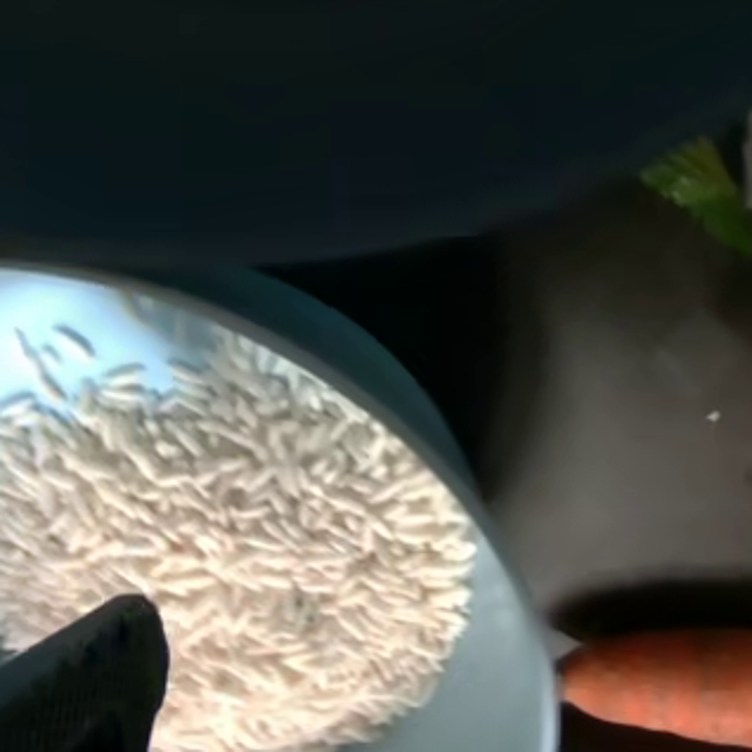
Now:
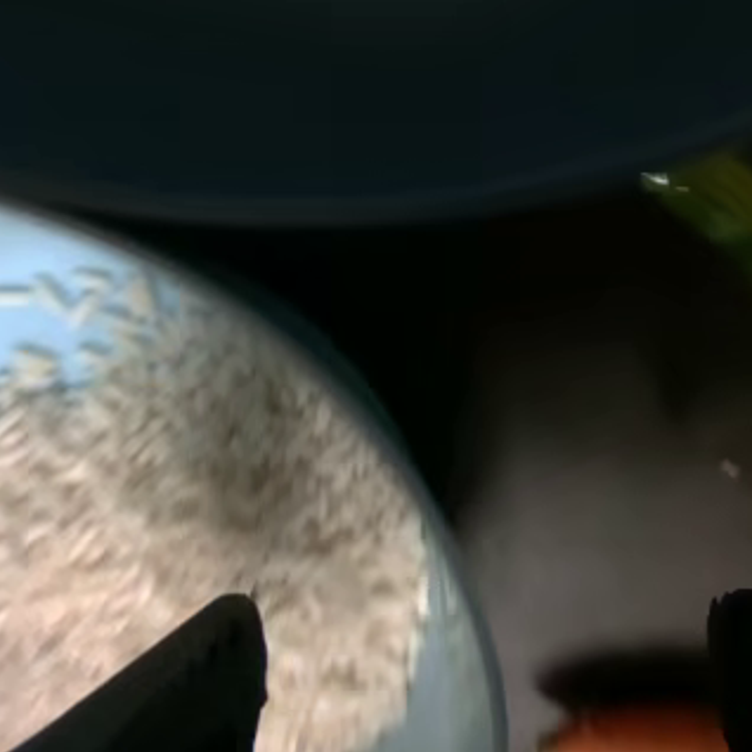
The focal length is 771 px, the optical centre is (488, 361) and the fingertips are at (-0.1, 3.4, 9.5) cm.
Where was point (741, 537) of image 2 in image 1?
[731, 480]
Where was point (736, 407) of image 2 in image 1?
[718, 361]
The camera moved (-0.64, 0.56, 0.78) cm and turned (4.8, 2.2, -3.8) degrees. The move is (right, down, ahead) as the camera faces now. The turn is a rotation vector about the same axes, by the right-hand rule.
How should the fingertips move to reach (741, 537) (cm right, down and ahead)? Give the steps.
Match in image 1: (731, 480)
Lens distortion: small
Without the rotation = (731, 480) rotated by (-4.8, -2.2, 3.8) degrees = (692, 560)
Disparity in x = 692 - 741 = -49 px
Pixels from centre = 692 - 488 = 204 px
Depth = (focal length · move right - pixels from centre · move ahead) / disparity = (771 · (-0.64) - 204 · 0.78) / (-49) = (-493.44 - 159.12) / (-49) = -652.56 / (-49) = 13.3 cm
Right of the camera = (x - centre x) · depth / focal length = (741 - 488) · 13.3 / 771 = 4.4 cm
Down from the camera = (y - centre y) · depth / focal length = (537 - 361) · 13.3 / 771 = 3.0 cm
From the fingertips = (right, down, depth) - fingertips = (4.4, 3.0, 13.3) - (-0.1, 3.4, 9.5) = (4.5, -0.4, 3.8) cm
Would the fingertips close on that exact spot? no
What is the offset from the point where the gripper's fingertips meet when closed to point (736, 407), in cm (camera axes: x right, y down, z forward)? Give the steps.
Match in image 1: (718, 361)
Lens distortion: small
Without the rotation = (718, 361) rotated by (-4.8, -2.2, 3.8) degrees = (684, 440)
Disparity in x = 684 - 736 = -52 px
Pixels from centre = 684 - 488 = 196 px
Depth = (focal length · move right - pixels from centre · move ahead) / disparity = (771 · (-0.64) - 196 · 0.78) / (-52) = (-493.44 - 152.88) / (-52) = -646.32 / (-52) = 12.4 cm
Right of the camera = (x - centre x) · depth / focal length = (736 - 488) · 12.4 / 771 = 4.0 cm
Down from the camera = (y - centre y) · depth / focal length = (407 - 361) · 12.4 / 771 = 0.7 cm
From the fingertips = (right, down, depth) - fingertips = (4.0, 0.7, 12.4) - (-0.1, 3.4, 9.5) = (4.1, -2.7, 2.9) cm
Would the fingertips close on that exact spot? no
